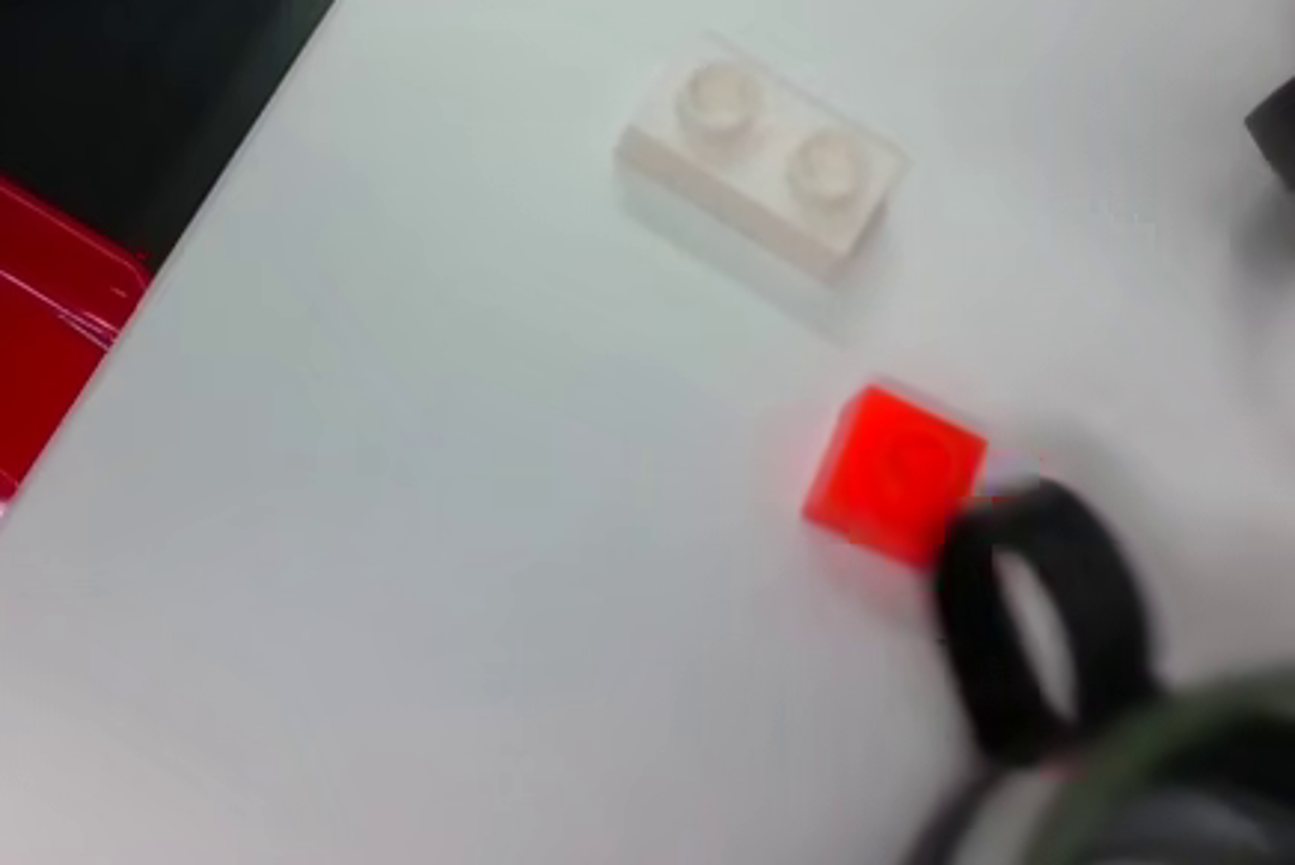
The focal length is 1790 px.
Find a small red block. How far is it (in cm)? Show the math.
Position in the image: (886, 468)
Edge pixels: (859, 546), (928, 408)
Span in pixels = sqrt((928 - 859)^2 + (546 - 408)^2) = 154 px
True span ≈ 1.8 cm
Distance = focal length * true span / span in pixels = 1790 * 1.8 / 154 = 20.9 cm
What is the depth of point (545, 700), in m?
0.204
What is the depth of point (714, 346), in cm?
22.0
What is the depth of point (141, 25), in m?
1.030
